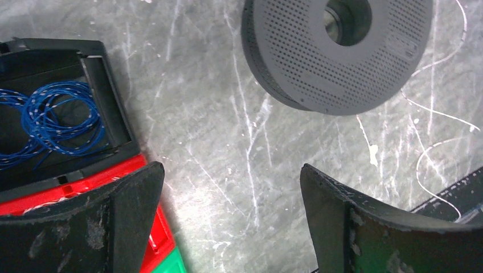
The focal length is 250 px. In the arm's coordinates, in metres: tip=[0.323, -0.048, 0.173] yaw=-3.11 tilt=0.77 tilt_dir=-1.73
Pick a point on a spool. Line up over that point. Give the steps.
Spool: at (334, 50)
Where the gripper would land: (212, 134)
Error right in the image ≈ 0.120 m
Error up in the image ≈ 0.093 m
Image right, in the arm's axes = (cos(yaw), sin(yaw)) = (cos(-3.11), sin(-3.11)) = (-1.000, -0.032)
Image up, in the arm's axes = (-sin(yaw), cos(yaw)) = (0.032, -1.000)
Move = error right × image right + error up × image up = 0.120 × (-1.000, -0.032) + 0.093 × (0.032, -1.000) = (-0.117, -0.097) m
Target = tip + move = (0.323, -0.048) + (-0.117, -0.097) = (0.206, -0.145) m
Length of the move = √((-0.117)² + (-0.097)²) = 0.152 m
Lined up before moving (within 0.02 m)? 0.152 ≥ 0.02, so no
